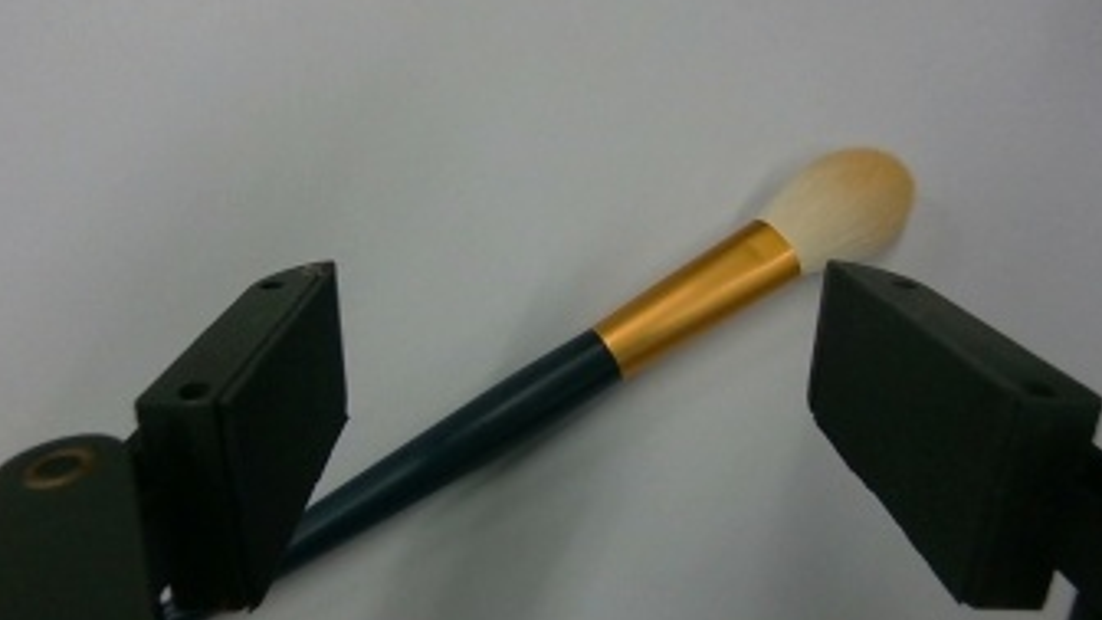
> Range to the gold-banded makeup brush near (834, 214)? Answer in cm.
15.3 centimeters
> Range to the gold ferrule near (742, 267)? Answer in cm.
15.4 centimeters
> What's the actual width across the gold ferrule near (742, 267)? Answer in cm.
1.3 centimeters
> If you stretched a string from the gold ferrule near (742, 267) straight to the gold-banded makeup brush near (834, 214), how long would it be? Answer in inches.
0.9 inches
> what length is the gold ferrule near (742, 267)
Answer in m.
0.045 meters
